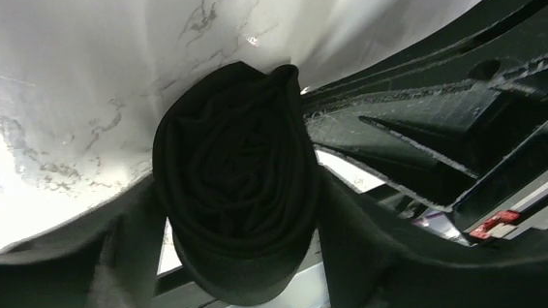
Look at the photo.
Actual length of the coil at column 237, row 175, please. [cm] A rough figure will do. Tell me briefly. 8 cm or so.
